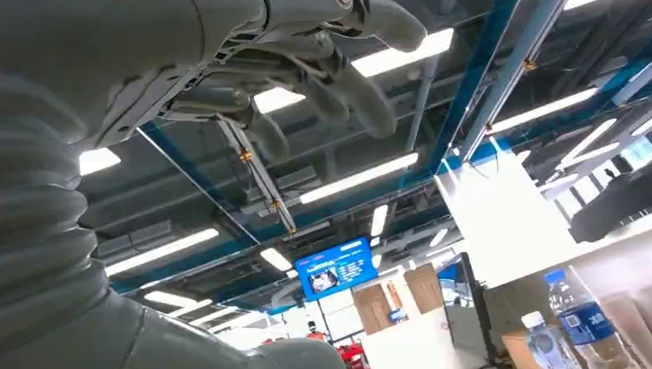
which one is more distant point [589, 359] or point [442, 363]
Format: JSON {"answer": "point [442, 363]"}
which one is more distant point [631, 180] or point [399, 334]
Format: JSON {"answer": "point [399, 334]"}
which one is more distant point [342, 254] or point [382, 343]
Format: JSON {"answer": "point [342, 254]"}
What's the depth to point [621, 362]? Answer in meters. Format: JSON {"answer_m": 0.48}
